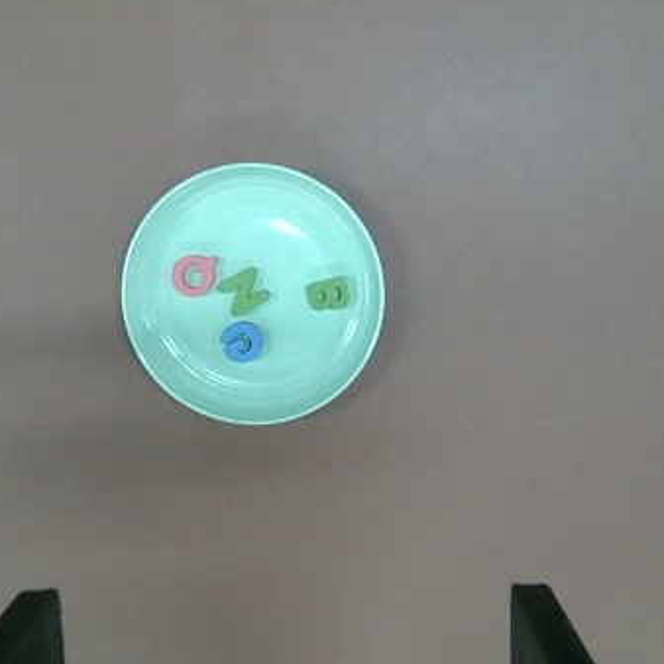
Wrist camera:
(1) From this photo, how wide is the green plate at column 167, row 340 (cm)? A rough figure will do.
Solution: 20 cm
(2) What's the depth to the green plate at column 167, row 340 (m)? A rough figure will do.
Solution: 0.59 m
